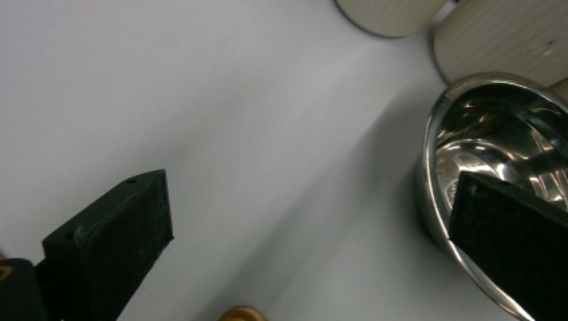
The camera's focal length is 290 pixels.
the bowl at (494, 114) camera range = 18.5 centimeters
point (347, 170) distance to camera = 18.0 centimeters
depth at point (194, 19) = 18.8 centimeters
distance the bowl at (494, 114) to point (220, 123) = 17.4 centimeters
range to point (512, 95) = 17.6 centimeters
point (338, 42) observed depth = 21.0 centimeters
